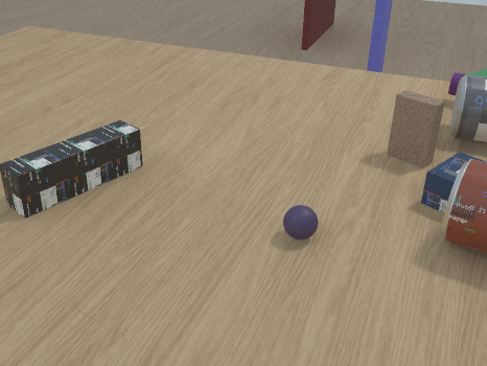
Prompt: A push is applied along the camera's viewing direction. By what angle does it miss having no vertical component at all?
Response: 30 degrees.

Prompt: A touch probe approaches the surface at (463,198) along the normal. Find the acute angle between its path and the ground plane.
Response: 33 degrees.

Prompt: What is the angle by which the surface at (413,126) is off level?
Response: 90 degrees.

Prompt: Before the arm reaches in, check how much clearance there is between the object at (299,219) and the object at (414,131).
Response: 18 centimeters.

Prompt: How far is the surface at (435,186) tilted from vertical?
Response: 0 degrees.

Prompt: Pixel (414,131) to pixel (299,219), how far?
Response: 21 centimeters.

